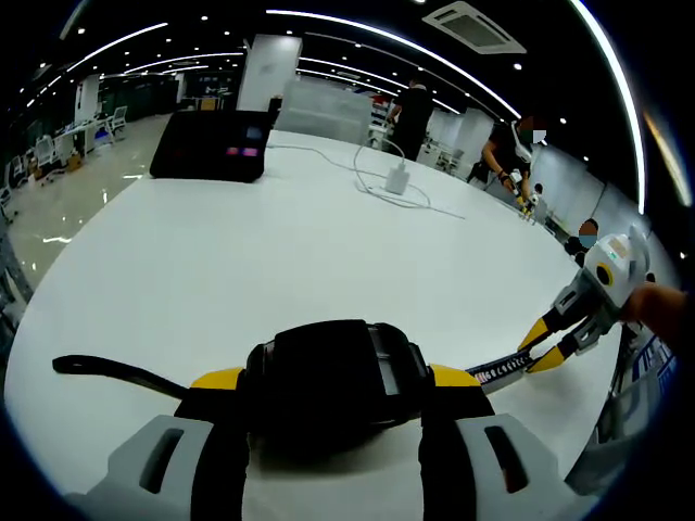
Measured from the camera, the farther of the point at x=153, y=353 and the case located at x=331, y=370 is the point at x=153, y=353.
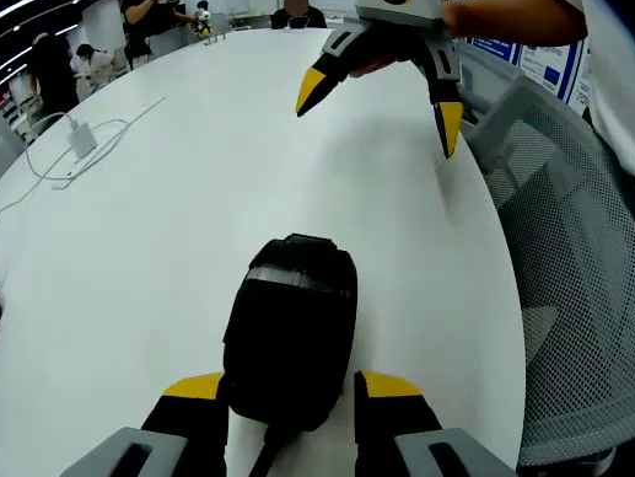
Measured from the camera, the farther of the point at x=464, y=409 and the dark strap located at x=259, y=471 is the point at x=464, y=409.
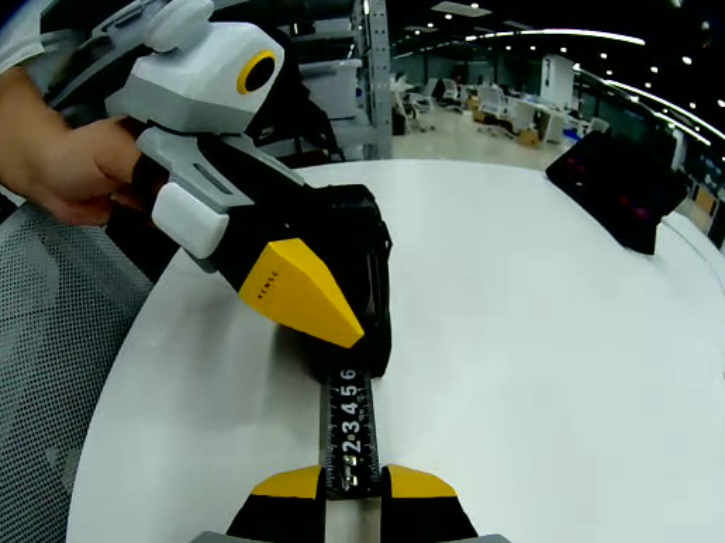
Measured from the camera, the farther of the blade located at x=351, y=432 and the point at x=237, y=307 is the point at x=237, y=307.
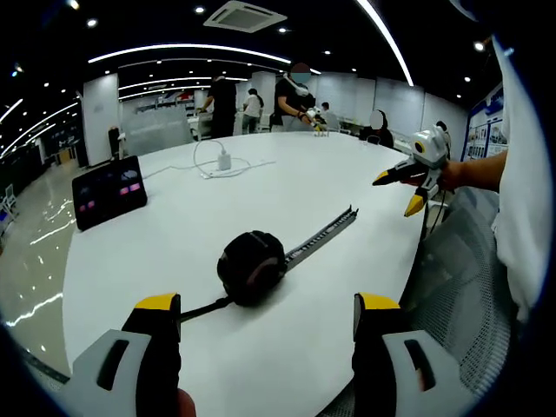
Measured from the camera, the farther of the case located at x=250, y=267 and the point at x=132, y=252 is the point at x=132, y=252.
